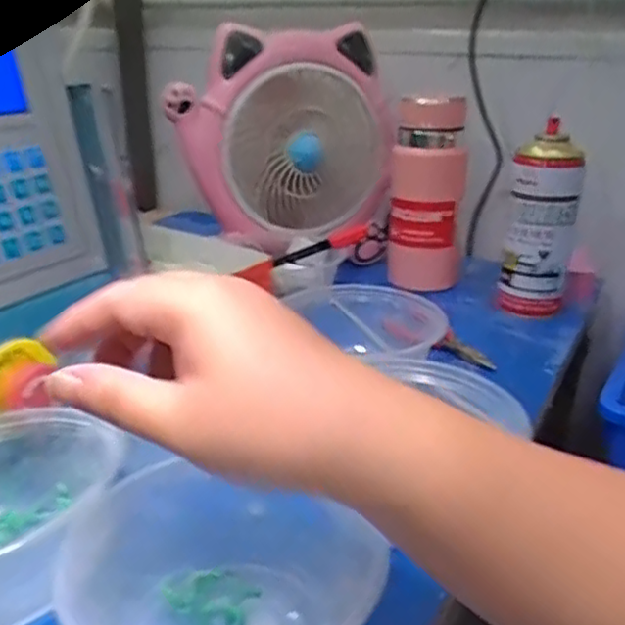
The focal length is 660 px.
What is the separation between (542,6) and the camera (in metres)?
0.784

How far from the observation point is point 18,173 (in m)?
0.393

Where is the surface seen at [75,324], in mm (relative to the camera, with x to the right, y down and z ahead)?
(-87, 4, 242)

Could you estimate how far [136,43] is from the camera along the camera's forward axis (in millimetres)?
959

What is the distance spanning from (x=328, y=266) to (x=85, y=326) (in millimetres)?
474

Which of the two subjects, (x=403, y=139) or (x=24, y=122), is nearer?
(x=24, y=122)

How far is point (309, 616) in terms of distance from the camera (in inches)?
12.33

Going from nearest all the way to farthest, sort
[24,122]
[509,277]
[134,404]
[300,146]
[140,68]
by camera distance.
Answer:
[134,404]
[24,122]
[509,277]
[300,146]
[140,68]

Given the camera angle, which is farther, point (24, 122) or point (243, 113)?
point (243, 113)

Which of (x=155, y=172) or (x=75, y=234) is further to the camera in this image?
(x=155, y=172)

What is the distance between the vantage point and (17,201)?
15.50 inches

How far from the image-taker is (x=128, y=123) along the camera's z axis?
1003 millimetres

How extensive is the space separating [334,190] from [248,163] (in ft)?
0.372

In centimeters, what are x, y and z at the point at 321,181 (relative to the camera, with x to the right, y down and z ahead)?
(1.1, -15.3, 77.1)

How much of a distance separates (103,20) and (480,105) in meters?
0.550

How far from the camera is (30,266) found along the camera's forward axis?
1.328ft

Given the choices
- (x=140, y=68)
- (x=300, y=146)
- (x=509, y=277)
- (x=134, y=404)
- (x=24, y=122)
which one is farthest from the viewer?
(x=140, y=68)

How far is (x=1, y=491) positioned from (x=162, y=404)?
21.1 centimetres

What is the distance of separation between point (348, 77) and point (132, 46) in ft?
1.340

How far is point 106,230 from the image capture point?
0.478 meters

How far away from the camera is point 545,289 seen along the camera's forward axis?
655 mm

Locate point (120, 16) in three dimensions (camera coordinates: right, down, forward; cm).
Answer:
(-27.2, -42.1, 93.9)

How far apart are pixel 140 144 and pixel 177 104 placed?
14.14 inches
